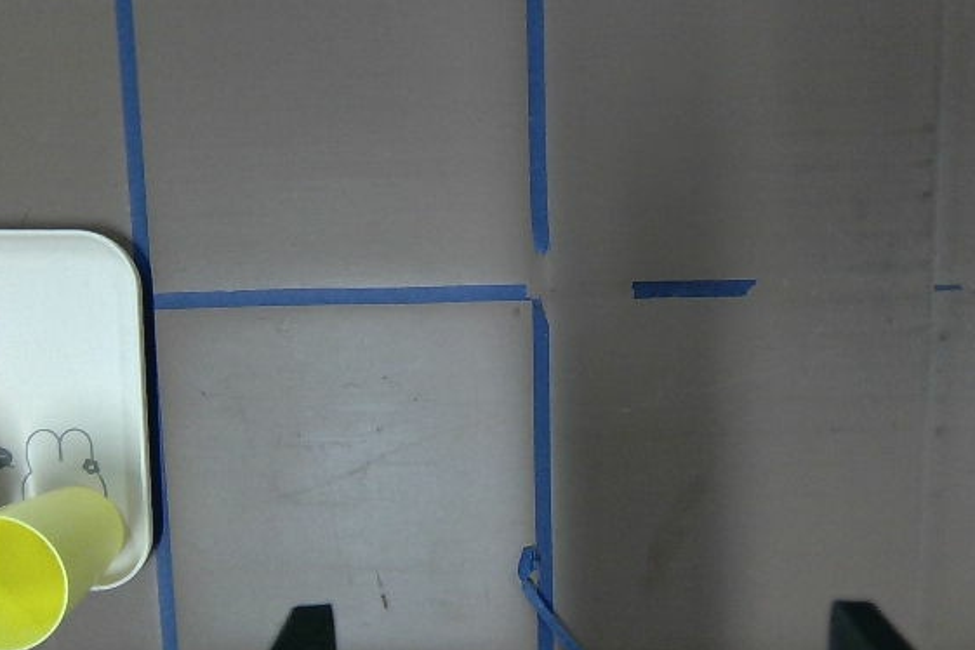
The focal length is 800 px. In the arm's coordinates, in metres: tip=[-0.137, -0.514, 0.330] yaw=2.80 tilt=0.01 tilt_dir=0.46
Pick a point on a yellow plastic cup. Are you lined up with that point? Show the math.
Yellow plastic cup: at (35, 558)
Going straight down, the gripper lands at: (548, 356)
Error right in the image: about -0.308 m
Error up in the image: about -0.115 m
Image right, in the arm's axes = (cos(yaw), sin(yaw)) = (cos(2.80), sin(2.80)) = (-0.942, 0.335)
Image up, in the arm's axes = (-sin(yaw), cos(yaw)) = (-0.335, -0.942)
Move = error right * image right + error up * image up = -0.308 * (-0.942, 0.335) + (-0.115) * (-0.335, -0.942) = (0.329, 0.005) m
New position = tip + move = (-0.137, -0.514) + (0.329, 0.005) = (0.192, -0.509) m
Distance to move = sqrt(0.329^2 + 0.005^2) = 0.329 m
Lined up (within 0.02 m)? 0.329 >= 0.02, so no
